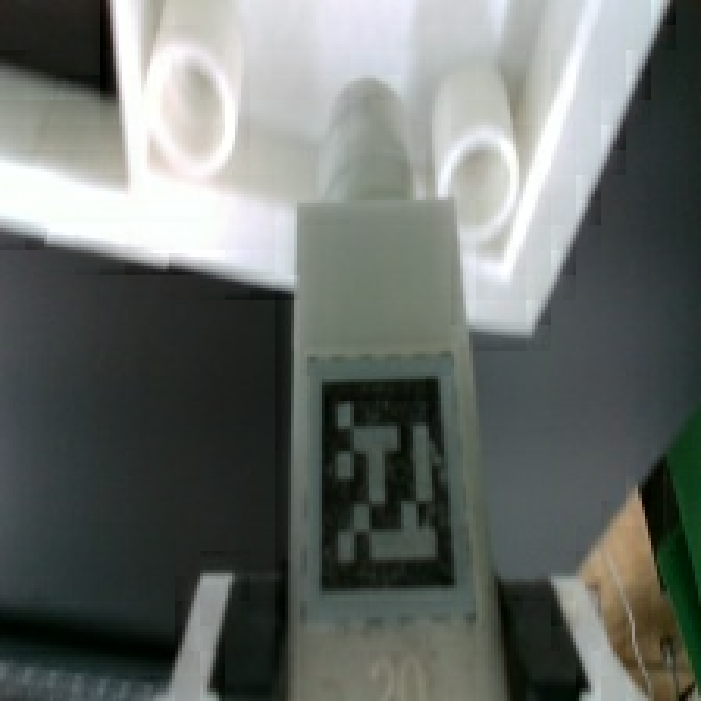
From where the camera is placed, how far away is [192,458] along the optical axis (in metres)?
0.366

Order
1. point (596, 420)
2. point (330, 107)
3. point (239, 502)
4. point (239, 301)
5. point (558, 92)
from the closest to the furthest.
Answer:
1. point (558, 92)
2. point (330, 107)
3. point (239, 301)
4. point (596, 420)
5. point (239, 502)

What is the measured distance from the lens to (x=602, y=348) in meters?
0.309

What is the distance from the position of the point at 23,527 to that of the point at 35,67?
0.281m

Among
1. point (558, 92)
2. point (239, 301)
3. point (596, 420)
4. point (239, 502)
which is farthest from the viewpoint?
point (239, 502)

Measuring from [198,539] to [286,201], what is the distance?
0.261 metres

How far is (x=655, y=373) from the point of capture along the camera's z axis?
32.0 cm

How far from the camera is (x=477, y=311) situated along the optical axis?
0.250 meters

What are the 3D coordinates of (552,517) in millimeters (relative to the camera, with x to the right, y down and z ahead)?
(161, 80, 405)

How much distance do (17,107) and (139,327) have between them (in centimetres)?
10.1

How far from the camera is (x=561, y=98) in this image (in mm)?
196

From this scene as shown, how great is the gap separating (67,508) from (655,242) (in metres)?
0.426

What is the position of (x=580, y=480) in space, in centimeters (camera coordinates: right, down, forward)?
(17.2, 5.8, 38.0)

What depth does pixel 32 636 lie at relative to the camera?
50.3 cm

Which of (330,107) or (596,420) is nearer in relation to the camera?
(330,107)

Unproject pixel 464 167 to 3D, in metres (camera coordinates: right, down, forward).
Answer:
(0.047, -0.043, 0.214)

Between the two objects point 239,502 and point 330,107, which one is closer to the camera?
point 330,107

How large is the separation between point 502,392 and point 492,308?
89mm

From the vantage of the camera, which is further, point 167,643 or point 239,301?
point 167,643

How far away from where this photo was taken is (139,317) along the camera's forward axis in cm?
29.5

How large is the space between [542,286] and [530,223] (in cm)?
2.6

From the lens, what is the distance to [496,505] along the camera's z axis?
1.299ft

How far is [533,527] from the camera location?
16.27 inches
